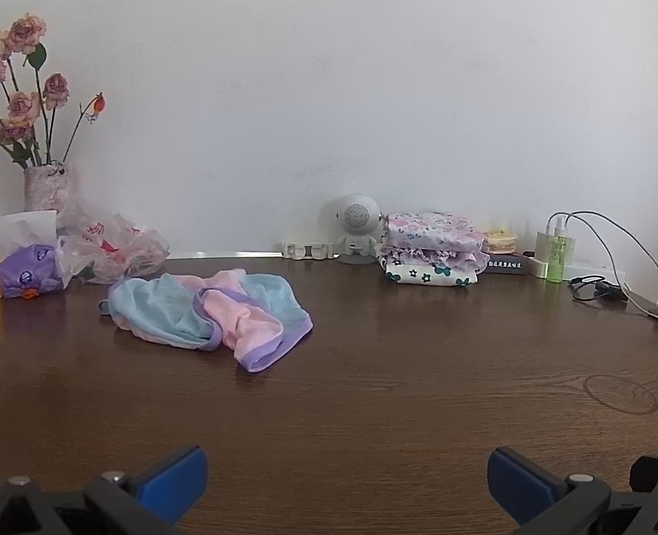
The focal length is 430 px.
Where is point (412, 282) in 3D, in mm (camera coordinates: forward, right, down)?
(666, 130, 23)

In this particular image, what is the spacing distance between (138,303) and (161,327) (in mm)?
70

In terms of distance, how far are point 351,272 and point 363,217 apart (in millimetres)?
131

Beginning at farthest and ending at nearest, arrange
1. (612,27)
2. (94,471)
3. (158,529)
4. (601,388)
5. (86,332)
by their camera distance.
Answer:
1. (612,27)
2. (86,332)
3. (601,388)
4. (94,471)
5. (158,529)

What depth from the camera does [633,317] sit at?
0.556 meters

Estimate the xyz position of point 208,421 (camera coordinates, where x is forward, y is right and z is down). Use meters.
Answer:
(0.282, -0.086, 0.106)

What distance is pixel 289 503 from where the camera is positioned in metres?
0.204

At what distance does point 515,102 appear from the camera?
2.698ft

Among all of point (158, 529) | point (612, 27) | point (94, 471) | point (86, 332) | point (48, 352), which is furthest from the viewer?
point (612, 27)

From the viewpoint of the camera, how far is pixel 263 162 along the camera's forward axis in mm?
870

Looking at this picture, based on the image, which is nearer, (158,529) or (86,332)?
(158,529)

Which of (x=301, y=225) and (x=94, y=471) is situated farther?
(x=301, y=225)

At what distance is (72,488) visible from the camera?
7.83 inches

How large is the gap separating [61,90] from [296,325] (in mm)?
711

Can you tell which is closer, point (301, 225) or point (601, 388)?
point (601, 388)

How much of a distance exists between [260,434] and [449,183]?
72.5 centimetres

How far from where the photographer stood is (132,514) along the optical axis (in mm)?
70

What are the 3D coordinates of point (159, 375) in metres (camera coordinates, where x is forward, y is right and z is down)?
(0.352, -0.151, 0.090)

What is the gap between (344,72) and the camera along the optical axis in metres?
0.827

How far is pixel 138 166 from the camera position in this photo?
0.873 m

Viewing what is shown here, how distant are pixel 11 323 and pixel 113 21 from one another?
72.7 cm

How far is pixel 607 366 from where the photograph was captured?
1.239ft

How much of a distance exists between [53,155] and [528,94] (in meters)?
1.027
